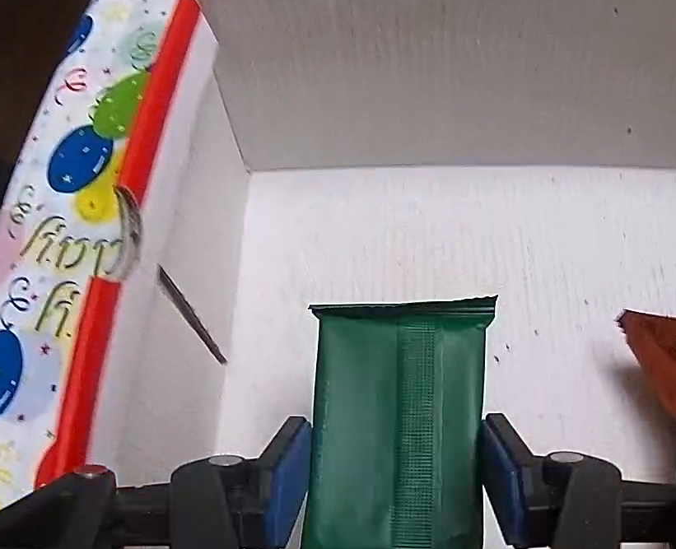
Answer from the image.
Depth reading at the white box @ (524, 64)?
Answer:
Roughly 0.230 metres.
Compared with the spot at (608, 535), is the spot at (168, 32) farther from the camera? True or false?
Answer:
true
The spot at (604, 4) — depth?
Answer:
0.201 metres, roughly.
